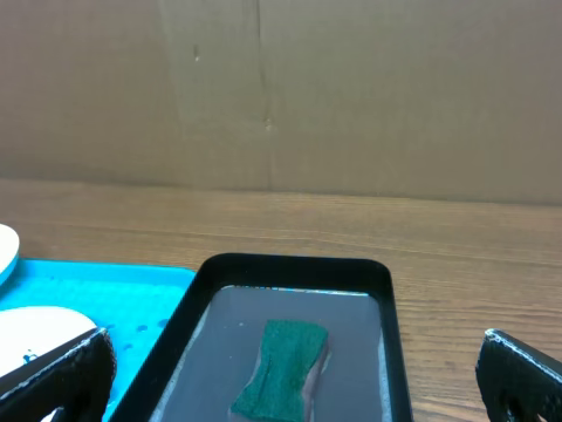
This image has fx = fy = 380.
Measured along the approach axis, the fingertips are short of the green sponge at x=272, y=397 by 11.3 centimetres.
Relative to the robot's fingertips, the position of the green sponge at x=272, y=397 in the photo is lower.
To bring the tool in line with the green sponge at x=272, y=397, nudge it left.
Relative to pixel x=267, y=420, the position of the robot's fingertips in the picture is higher.
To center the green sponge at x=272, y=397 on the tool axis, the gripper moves 1.6 centimetres to the left and 15.7 centimetres down.
